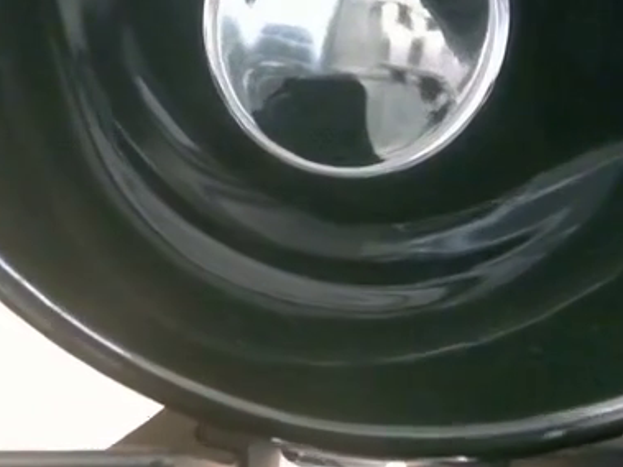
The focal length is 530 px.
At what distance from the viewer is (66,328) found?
65 mm

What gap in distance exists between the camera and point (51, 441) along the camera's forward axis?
28.8cm

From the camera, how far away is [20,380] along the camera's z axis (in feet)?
0.927

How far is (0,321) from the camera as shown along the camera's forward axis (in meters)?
0.278

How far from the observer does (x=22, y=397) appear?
0.931 ft

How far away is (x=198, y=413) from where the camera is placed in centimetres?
6.2

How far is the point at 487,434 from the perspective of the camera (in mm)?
63

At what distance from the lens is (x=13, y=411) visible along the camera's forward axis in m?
0.285

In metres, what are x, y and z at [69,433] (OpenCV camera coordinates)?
(-0.135, 0.112, 0.288)

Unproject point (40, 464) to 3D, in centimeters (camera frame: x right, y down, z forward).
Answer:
(-1.8, 1.5, 3.4)

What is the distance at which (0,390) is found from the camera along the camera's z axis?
0.283m

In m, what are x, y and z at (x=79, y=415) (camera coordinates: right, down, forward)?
(-0.129, 0.101, 0.287)
